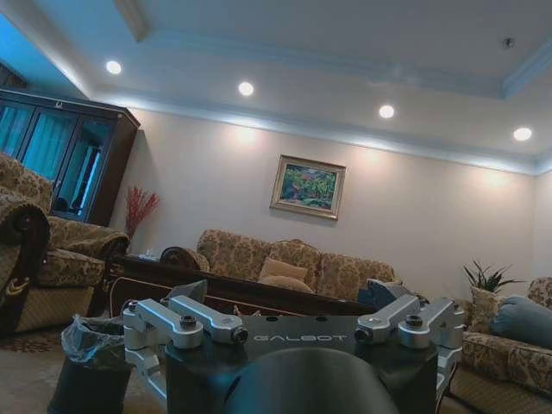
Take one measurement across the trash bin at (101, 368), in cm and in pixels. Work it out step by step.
Actual size ≈ 20.2 cm
Edges: (64, 361), (129, 374)
Size in pixels = √((129 − 64)² + (374 − 361)²) = 66 px
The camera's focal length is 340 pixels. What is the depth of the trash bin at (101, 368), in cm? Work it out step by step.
Distance from the camera = focal length × actual size / size in pixels = 340 × 20.2 / 66 = 104.1 cm
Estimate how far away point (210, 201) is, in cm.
394.2
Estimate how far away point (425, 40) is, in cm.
272.1
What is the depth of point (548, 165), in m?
3.786
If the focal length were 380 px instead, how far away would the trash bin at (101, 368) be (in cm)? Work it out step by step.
Distance from the camera = focal length × actual size / size in pixels = 380 × 20.2 / 66 = 116.3 cm
